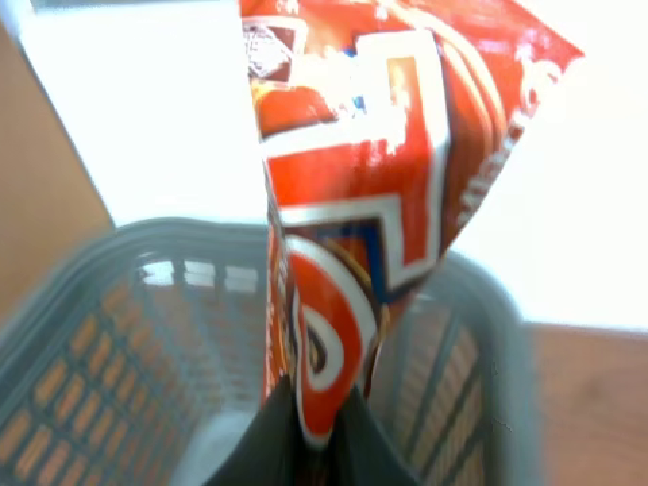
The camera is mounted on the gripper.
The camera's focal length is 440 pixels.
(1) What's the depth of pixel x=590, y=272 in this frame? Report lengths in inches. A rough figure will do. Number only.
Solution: 18
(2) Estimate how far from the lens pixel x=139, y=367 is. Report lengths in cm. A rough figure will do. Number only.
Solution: 35
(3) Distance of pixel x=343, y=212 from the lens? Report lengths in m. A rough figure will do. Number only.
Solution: 0.06
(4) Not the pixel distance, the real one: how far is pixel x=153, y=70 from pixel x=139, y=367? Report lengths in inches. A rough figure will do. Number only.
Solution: 11
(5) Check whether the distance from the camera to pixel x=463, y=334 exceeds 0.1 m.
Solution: Yes.
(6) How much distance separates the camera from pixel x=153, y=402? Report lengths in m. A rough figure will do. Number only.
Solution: 0.37
